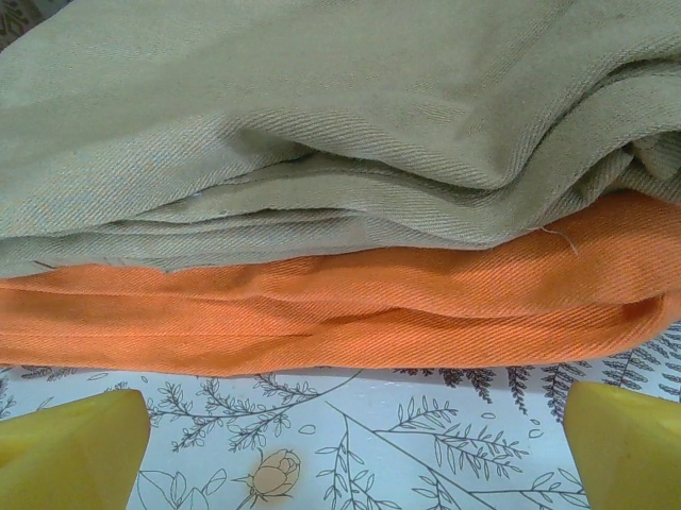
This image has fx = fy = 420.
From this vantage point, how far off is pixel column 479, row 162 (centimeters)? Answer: That's 14.1 cm.
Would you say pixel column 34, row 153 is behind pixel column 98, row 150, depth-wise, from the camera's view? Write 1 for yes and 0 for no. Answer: 1
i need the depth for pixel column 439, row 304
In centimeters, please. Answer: Roughly 15.1 cm from the viewpoint.
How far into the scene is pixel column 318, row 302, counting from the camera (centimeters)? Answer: Estimated at 17.3 cm.
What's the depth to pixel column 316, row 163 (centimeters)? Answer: Depth: 15.1 cm.
